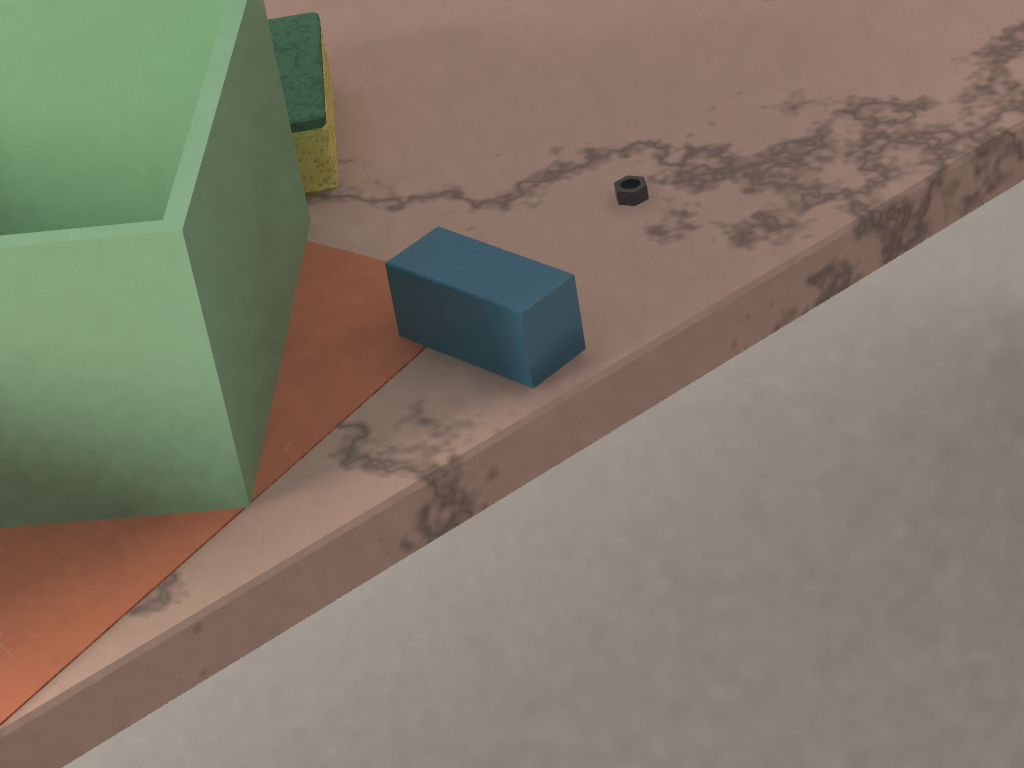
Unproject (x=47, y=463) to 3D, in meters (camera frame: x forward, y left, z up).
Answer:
(1.032, 0.169, -0.029)

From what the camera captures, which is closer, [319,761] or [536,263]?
[536,263]

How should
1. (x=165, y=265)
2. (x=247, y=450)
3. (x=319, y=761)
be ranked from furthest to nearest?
(x=319, y=761) > (x=247, y=450) > (x=165, y=265)

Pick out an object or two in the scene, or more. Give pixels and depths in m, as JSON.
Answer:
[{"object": "nut", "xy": [631, 190], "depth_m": 1.174}]

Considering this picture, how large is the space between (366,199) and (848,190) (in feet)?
0.677

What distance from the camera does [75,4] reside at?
1140 mm

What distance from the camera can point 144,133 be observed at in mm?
1172

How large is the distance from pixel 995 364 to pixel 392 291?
1.203 meters

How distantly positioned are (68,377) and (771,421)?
49.33 inches

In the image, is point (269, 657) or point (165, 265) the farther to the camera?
point (269, 657)

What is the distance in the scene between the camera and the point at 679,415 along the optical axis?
2233 millimetres

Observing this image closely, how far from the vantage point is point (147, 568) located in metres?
1.017

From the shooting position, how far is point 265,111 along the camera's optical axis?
112.8 centimetres

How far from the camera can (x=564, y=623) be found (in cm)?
204.2

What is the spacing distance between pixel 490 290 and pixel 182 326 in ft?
0.435

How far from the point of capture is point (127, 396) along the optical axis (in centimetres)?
101.3

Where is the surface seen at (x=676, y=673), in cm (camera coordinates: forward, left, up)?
(197.9, -11.5, -20.2)

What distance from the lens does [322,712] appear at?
1999mm
